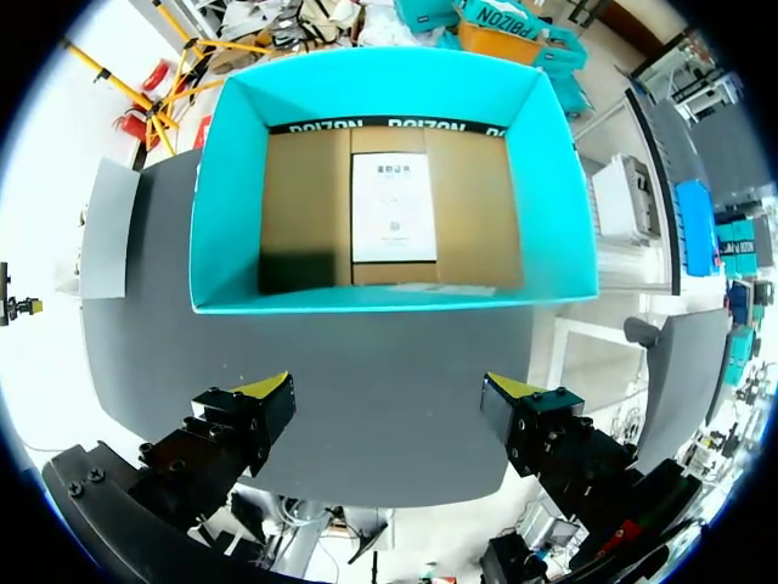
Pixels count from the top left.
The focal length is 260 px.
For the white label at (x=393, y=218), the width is eleven centimetres.
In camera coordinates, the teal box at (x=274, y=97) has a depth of twenty-five centimetres.
